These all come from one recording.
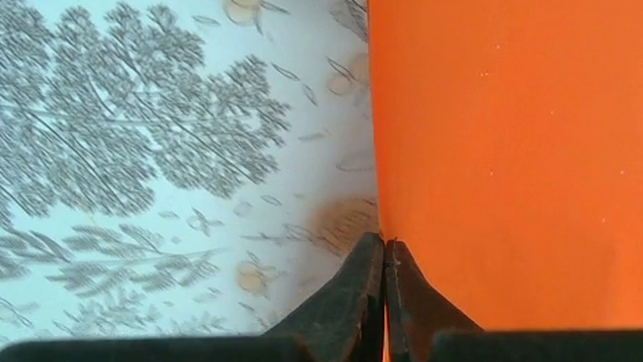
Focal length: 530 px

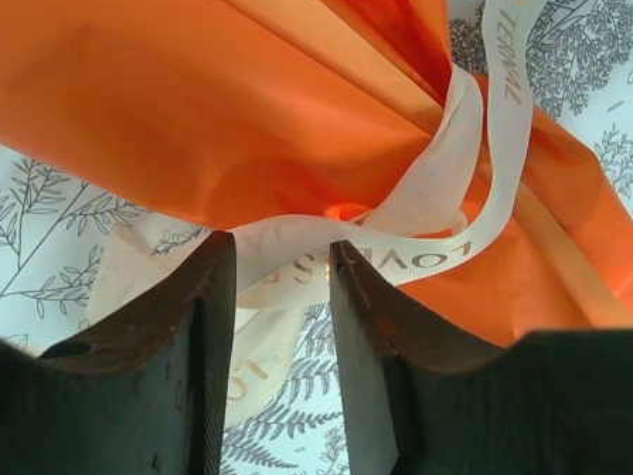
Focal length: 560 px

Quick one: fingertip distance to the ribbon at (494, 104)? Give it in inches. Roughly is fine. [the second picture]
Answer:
3 inches.
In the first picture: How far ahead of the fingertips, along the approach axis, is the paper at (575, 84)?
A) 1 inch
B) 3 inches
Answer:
B
